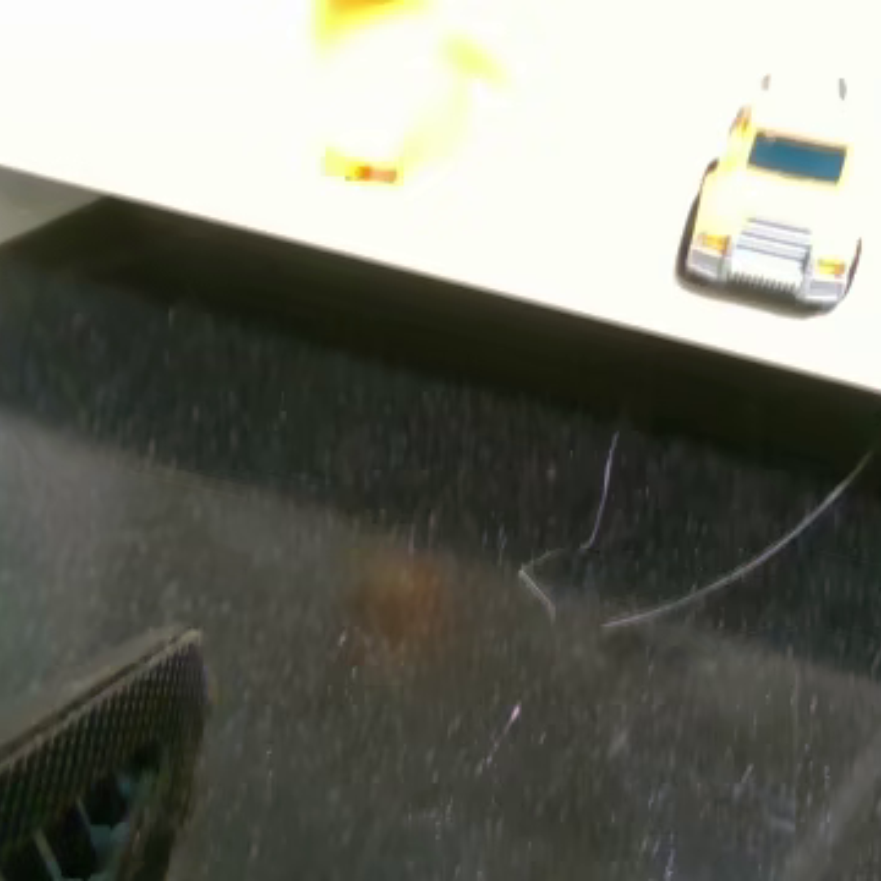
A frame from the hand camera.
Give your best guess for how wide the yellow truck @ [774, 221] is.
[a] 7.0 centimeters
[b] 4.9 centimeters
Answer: [b] 4.9 centimeters
